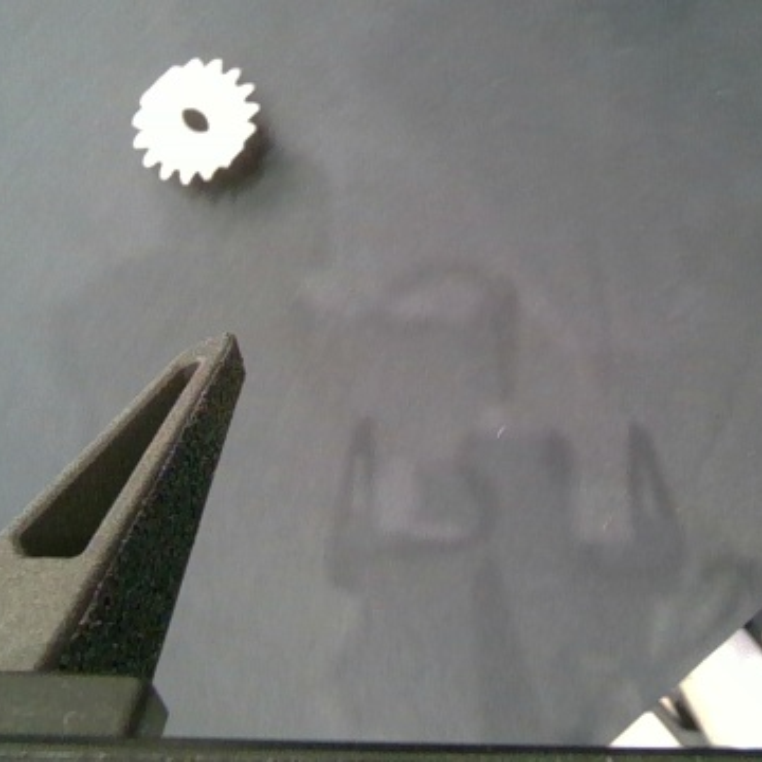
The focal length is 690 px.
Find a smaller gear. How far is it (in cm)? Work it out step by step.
Location: (193, 117)
Endpoints: (150, 166), (239, 78)
Size in the image = √((239 − 150)² + (166 − 78)²) = 125 px
Real size ≈ 4.6 cm
Distance = focal length × real size ÷ size in the image = 690 × 4.6 ÷ 125 = 25.4 cm
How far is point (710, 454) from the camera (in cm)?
26.5
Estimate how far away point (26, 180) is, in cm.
27.4
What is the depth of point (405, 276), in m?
0.270
